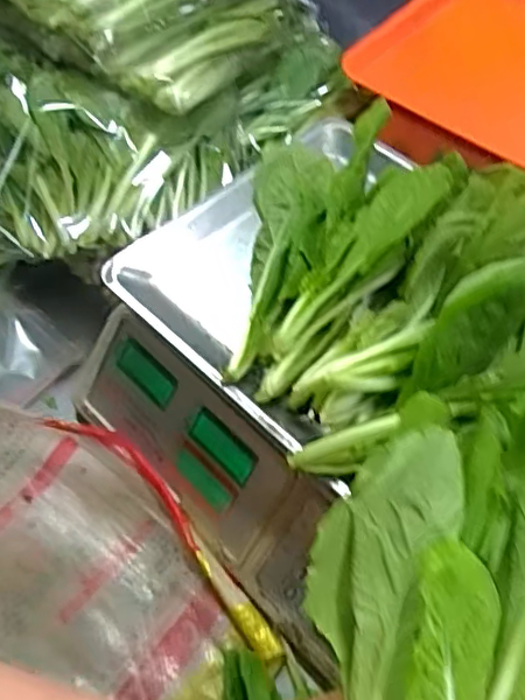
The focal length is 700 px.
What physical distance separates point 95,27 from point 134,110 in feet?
0.202

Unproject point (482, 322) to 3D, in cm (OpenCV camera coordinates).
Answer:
(12.7, -1.6, 39.6)

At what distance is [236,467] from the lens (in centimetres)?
48.3

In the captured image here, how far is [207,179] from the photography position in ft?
1.965

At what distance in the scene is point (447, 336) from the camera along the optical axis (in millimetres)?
395

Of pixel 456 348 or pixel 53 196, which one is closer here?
pixel 456 348

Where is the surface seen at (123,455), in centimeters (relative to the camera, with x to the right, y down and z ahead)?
(-10.1, 7.7, 52.2)

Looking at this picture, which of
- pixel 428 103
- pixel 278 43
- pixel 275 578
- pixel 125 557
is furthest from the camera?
pixel 428 103

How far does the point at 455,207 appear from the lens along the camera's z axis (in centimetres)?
45.1

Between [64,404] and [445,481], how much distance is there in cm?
36.8

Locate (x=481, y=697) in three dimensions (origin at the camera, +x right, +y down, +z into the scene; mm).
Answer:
(92, 146, 283)

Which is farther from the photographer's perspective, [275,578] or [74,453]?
[74,453]

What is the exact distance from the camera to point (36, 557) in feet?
1.666

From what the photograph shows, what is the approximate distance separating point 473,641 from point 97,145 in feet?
1.443

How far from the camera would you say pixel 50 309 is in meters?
0.665

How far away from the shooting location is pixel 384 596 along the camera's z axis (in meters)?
0.279

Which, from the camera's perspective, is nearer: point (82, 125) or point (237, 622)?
point (237, 622)

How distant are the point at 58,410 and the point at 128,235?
15.4 centimetres

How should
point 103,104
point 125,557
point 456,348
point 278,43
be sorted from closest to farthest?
point 456,348 < point 125,557 < point 103,104 < point 278,43

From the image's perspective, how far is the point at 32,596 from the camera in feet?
1.650

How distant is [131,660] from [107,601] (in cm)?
4.4

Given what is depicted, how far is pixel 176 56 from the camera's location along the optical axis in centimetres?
55.6

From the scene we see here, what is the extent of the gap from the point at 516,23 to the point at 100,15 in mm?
394
